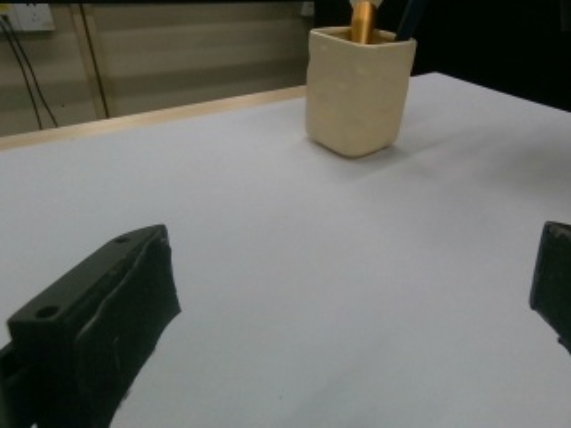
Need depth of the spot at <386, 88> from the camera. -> about 35 centimetres
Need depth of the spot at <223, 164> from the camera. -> about 36 centimetres
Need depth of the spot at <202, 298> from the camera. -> about 23 centimetres
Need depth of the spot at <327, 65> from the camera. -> about 35 centimetres
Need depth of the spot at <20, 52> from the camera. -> about 121 centimetres
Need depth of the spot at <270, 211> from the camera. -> about 30 centimetres
